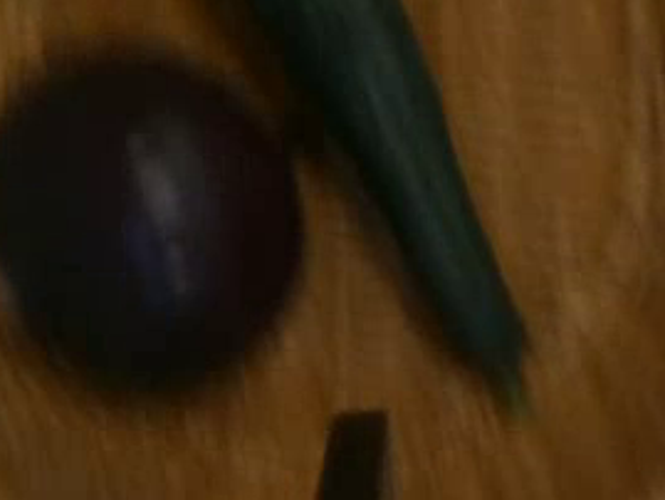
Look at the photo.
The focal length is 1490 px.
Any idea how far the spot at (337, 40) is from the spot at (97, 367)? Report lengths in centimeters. It comes to 9.6cm.
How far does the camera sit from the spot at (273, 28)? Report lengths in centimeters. Close to 36.5cm.
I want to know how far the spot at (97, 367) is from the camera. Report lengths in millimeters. It's roughly 361mm from the lens.
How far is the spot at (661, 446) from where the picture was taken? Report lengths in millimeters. Maybe 332mm.
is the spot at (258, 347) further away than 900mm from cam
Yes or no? No.
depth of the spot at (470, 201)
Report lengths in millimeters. Its depth is about 366mm.
